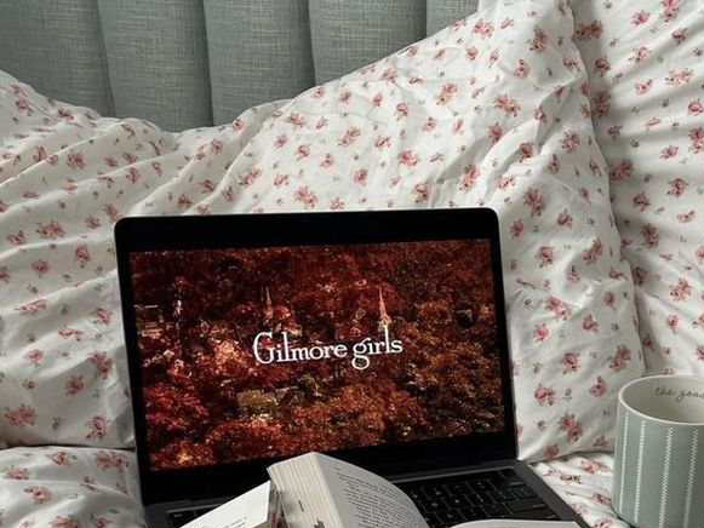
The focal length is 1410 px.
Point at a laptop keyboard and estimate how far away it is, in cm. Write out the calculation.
Pixel: (451, 500)
Edge pixels: (167, 515), (538, 497)
Size in the image = sqrt((538 - 167)^2 + (515 - 497)^2) = 371 px
Real size: about 27.3 cm
Depth = focal length * real size / size in the image = 1410 * 27.3 / 371 = 103.8 cm
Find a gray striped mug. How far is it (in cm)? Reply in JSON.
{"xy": [688, 455], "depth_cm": 96.8}
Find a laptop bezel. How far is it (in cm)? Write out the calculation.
Pixel: (285, 237)
Edge pixels: (125, 332), (507, 328)
Size in the image = sqrt((507 - 125)^2 + (332 - 328)^2) = 382 px
Real size: about 28.7 cm
Depth = focal length * real size / size in the image = 1410 * 28.7 / 382 = 105.9 cm
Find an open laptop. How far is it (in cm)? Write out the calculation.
Pixel: (322, 357)
Edge pixels: (126, 325), (508, 386)
Size in the image = sqrt((508 - 126)^2 + (386 - 325)^2) = 387 px
Real size: about 29.1 cm
Depth = focal length * real size / size in the image = 1410 * 29.1 / 387 = 106.0 cm
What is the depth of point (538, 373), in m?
1.10
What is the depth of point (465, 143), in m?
1.16
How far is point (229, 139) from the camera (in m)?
1.28
